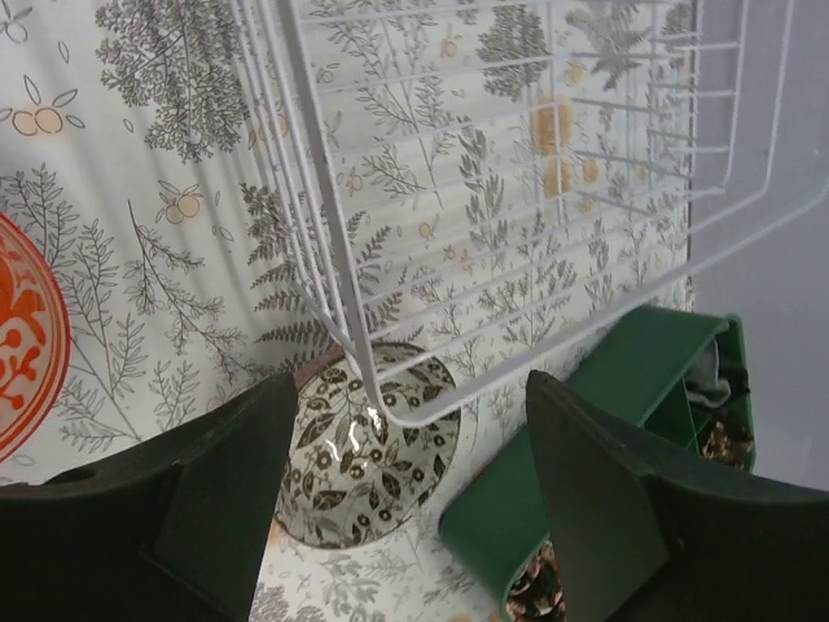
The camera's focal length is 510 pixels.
Q1. Forward gap along the tool axis between gripper tips and the orange-red patterned bowl at pixel column 35, row 342? In cm, please.
A1. 3 cm.

Q2. Before grasping the orange-red patterned bowl at pixel column 35, row 342, does the gripper need to go left? Reply YES or NO.
A2. YES.

